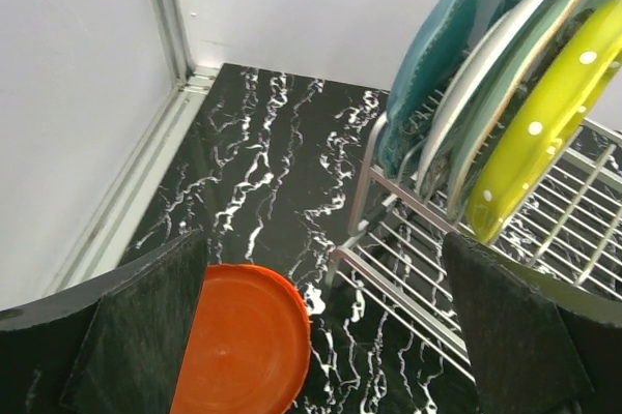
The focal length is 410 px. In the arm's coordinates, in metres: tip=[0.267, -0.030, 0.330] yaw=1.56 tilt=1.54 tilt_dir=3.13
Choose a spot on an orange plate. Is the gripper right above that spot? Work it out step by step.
Orange plate: at (245, 364)
Spot straight below the gripper: (299, 410)
Offset right in the image ≈ -0.057 m
Offset up in the image ≈ 0.037 m
Image right, in the arm's axes = (cos(yaw), sin(yaw)) = (cos(1.56), sin(1.56)) = (0.011, 1.000)
Image up, in the arm's axes = (-sin(yaw), cos(yaw)) = (-1.000, 0.011)
Move = offset right × image right + offset up × image up = -0.057 × (0.011, 1.000) + 0.037 × (-1.000, 0.011) = (-0.038, -0.057) m
Target = tip + move = (0.267, -0.030) + (-0.038, -0.057) = (0.229, -0.087) m
Length of the move = √((-0.038)² + (-0.057)²) = 0.069 m
Lined up (within 0.02 m)? 0.069 ≥ 0.02, so no
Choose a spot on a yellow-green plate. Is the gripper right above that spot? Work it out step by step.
Yellow-green plate: at (570, 87)
Spot straight below the gripper: (299, 410)
Offset right in the image ≈ 0.123 m
Offset up in the image ≈ 0.094 m
Image right, in the arm's axes = (cos(yaw), sin(yaw)) = (cos(1.56), sin(1.56)) = (0.011, 1.000)
Image up, in the arm's axes = (-sin(yaw), cos(yaw)) = (-1.000, 0.011)
Move = offset right × image right + offset up × image up = 0.123 × (0.011, 1.000) + 0.094 × (-1.000, 0.011) = (-0.093, 0.124) m
Target = tip + move = (0.267, -0.030) + (-0.093, 0.124) = (0.174, 0.094) m
Length of the move = √((-0.093)² + 0.124²) = 0.155 m
Lined up (within 0.02 m)? 0.155 ≥ 0.02, so no
